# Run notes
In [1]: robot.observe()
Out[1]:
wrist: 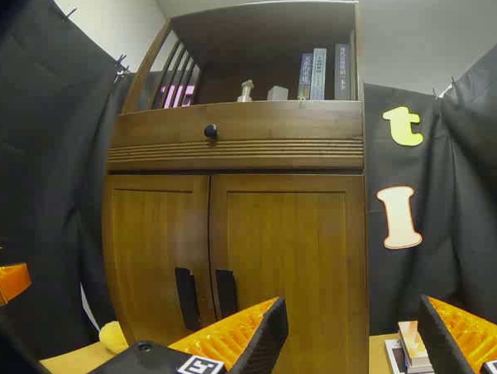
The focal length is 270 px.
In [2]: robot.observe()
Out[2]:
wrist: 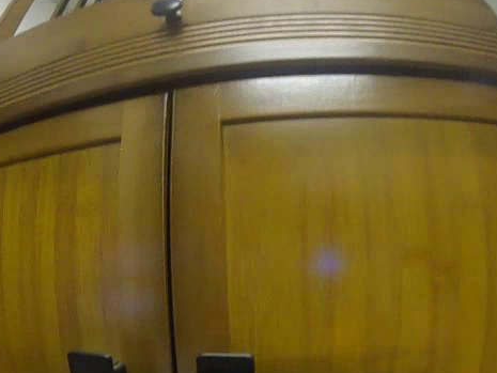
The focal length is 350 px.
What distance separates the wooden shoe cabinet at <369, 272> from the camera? 0.176 m or so.
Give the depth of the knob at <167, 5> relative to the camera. I'd say 0.235 m.
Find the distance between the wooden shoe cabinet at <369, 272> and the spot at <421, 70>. Somewhere around 0.162 m.
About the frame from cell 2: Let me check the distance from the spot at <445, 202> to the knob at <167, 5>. Roughly 0.254 m in a straight line.
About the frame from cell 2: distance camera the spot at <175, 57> 0.230 m, roughly.
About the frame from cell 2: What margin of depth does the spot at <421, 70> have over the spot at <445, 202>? Just about 0.028 m.
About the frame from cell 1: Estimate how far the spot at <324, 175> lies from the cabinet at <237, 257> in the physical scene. The distance is about 0.223 m.
